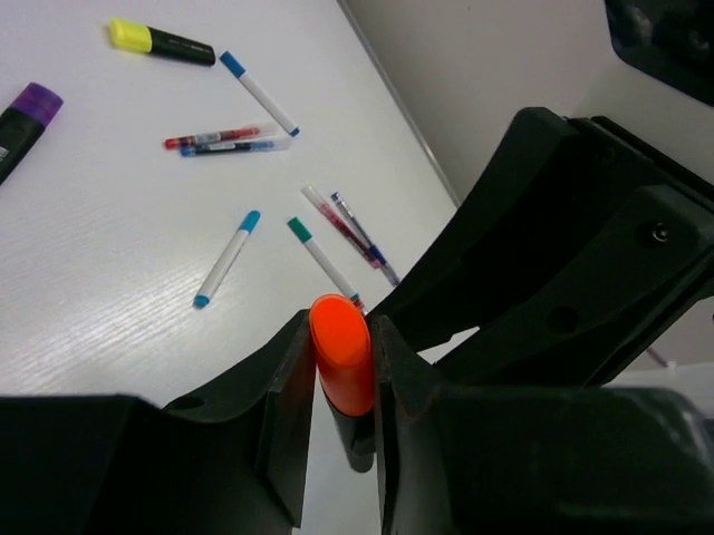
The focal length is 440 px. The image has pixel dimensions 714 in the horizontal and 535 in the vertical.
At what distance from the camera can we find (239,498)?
6.5 cm

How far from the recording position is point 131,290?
368 mm

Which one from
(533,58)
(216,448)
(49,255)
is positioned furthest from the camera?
(533,58)

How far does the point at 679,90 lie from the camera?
12.6 centimetres

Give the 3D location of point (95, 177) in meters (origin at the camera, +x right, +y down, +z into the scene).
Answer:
(-0.231, -0.078, 0.376)

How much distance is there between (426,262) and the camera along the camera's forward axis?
162 millimetres

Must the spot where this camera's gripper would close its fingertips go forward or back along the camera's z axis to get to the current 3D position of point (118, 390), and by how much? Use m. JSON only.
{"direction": "forward", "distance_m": 0.190}

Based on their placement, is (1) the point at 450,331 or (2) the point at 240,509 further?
(1) the point at 450,331

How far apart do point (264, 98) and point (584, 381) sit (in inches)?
19.62

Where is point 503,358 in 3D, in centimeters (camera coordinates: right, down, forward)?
(4.4, 2.8, 13.5)

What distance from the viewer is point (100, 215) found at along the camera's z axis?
37.0cm

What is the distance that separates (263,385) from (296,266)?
1.352ft

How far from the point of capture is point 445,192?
2.480 ft

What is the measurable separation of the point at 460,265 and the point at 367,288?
40.1 centimetres

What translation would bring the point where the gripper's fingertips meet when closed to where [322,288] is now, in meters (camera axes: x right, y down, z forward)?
(-0.038, 0.005, 0.359)

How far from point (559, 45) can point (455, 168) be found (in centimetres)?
26.3

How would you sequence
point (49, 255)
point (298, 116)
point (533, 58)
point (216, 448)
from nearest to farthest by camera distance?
point (216, 448) < point (49, 255) < point (298, 116) < point (533, 58)

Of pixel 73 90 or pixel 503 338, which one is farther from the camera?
pixel 73 90

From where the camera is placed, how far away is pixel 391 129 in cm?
70.2

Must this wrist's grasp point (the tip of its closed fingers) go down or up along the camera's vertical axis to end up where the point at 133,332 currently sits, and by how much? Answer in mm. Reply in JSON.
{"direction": "down", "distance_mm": 35}

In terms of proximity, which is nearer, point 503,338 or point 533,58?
point 503,338

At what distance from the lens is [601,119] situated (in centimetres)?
14.6

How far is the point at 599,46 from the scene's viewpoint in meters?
0.622

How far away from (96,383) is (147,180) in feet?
0.616

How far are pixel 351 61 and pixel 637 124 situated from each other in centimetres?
62.4

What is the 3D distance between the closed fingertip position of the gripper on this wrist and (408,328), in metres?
0.035

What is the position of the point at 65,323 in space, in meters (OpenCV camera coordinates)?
(-0.225, 0.043, 0.329)
